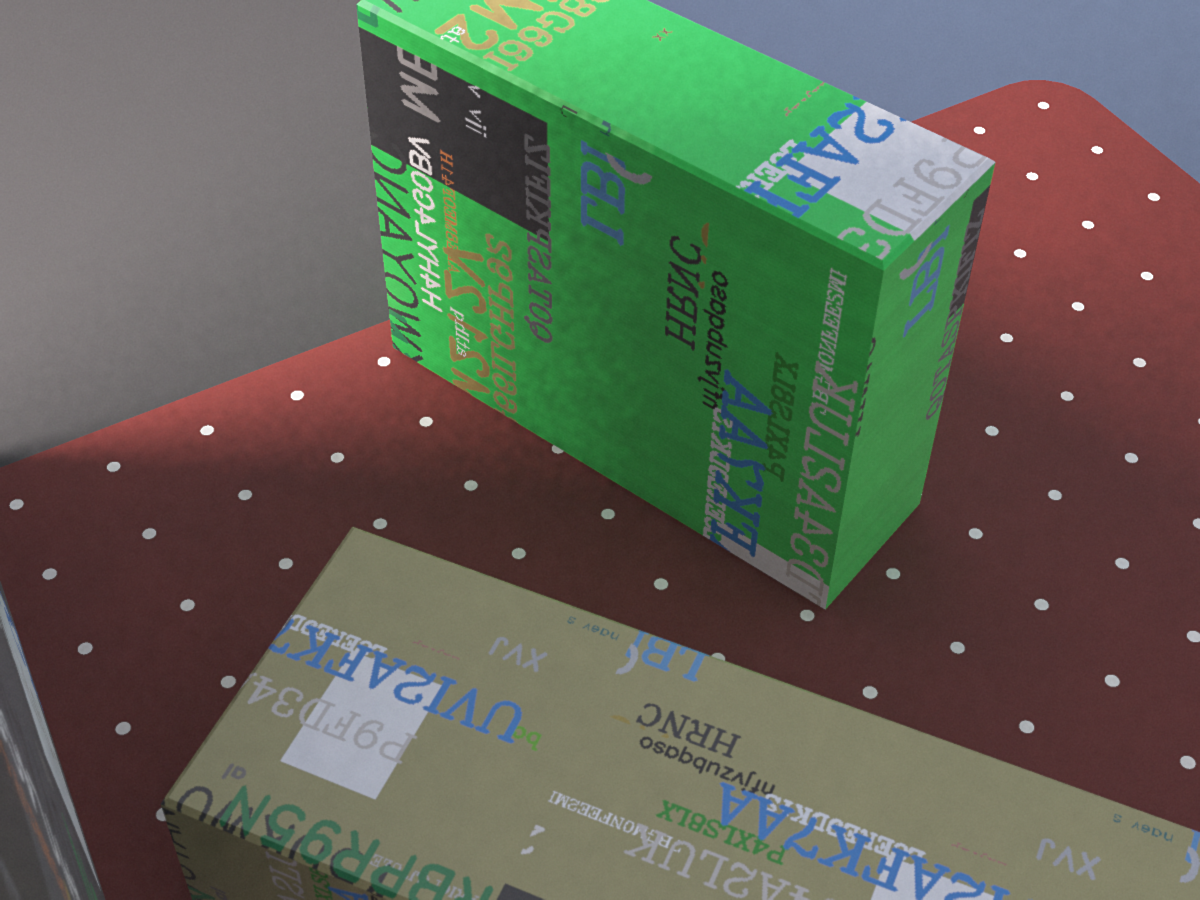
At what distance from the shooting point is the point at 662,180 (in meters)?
0.248

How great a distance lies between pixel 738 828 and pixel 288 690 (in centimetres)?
6.1

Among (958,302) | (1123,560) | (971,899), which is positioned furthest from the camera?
(1123,560)

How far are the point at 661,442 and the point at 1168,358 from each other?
0.102 metres

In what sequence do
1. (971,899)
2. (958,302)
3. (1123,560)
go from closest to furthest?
(971,899) → (958,302) → (1123,560)

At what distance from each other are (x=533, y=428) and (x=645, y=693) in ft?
0.284

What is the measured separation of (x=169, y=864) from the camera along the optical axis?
10.01 inches

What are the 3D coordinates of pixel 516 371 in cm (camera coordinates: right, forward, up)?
(-1.4, 30.1, 1.3)

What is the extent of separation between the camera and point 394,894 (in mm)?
212

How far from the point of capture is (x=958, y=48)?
67.3 centimetres

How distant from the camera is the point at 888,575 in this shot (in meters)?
0.290

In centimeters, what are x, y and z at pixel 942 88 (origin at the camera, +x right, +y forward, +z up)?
(13.2, 68.9, 14.0)

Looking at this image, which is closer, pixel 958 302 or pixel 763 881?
pixel 763 881

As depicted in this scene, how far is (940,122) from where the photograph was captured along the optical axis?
37.0cm

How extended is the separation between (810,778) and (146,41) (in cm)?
24.3

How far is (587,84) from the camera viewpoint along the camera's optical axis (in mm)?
255

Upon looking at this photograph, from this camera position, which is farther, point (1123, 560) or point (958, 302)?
point (1123, 560)

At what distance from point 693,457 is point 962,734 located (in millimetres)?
59

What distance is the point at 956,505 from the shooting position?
0.301 meters

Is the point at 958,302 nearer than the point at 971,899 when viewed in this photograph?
No

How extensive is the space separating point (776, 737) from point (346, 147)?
183 mm

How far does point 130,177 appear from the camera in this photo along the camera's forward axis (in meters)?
0.356

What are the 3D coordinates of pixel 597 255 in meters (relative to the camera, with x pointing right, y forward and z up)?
(0.000, 0.268, 0.029)
